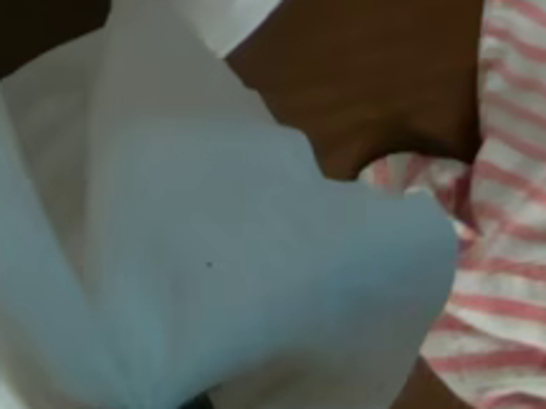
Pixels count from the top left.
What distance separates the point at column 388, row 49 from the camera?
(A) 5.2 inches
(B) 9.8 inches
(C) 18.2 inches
(C) 18.2 inches
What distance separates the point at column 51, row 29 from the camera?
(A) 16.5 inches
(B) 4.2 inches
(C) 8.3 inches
(A) 16.5 inches
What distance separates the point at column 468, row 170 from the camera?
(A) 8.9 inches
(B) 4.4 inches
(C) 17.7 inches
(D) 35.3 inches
(C) 17.7 inches
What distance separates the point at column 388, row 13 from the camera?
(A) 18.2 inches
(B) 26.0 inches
(A) 18.2 inches
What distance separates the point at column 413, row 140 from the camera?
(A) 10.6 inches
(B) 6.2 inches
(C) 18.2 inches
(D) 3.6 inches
(C) 18.2 inches
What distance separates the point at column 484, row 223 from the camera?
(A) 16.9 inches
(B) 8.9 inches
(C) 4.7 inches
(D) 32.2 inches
(A) 16.9 inches
